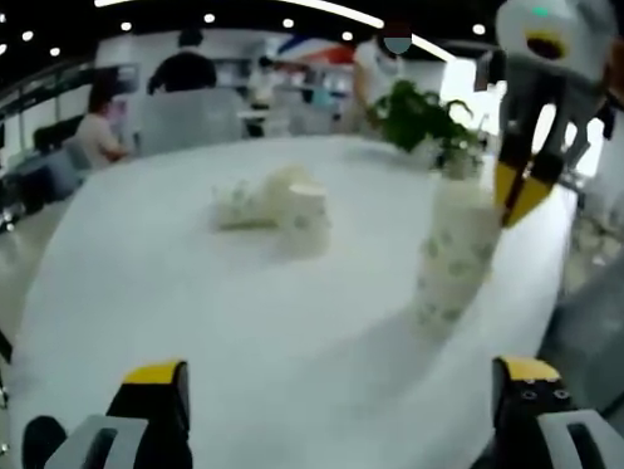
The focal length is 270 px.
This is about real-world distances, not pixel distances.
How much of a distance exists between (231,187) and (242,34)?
5.33m

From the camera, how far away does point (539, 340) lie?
209 mm

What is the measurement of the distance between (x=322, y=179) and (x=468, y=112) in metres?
0.59

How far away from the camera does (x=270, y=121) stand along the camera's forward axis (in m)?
2.66

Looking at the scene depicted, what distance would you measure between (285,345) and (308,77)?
17.454 ft

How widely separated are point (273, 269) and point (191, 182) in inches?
16.19

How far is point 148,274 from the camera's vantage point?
0.29m

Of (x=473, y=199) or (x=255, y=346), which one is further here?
(x=255, y=346)

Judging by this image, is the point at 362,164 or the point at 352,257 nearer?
the point at 352,257

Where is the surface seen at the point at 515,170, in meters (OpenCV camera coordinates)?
(0.144, -0.049, 0.148)

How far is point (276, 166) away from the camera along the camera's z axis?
735 mm

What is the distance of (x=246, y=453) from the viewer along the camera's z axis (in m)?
0.13

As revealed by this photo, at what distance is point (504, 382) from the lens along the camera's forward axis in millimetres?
69

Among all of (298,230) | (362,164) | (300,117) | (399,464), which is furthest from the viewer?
(300,117)

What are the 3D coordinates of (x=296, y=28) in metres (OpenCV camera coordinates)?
(-0.409, -4.278, 4.348)

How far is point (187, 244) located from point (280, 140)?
915 millimetres

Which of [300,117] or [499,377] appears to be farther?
[300,117]

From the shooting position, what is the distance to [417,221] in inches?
18.28

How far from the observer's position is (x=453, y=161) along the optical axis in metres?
0.79

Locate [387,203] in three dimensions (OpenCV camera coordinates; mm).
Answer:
(154, -65, 532)

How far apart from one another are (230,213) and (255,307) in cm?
17.5

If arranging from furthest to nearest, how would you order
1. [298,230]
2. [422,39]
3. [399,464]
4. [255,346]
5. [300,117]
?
[422,39], [300,117], [298,230], [255,346], [399,464]

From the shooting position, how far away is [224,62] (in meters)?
4.06
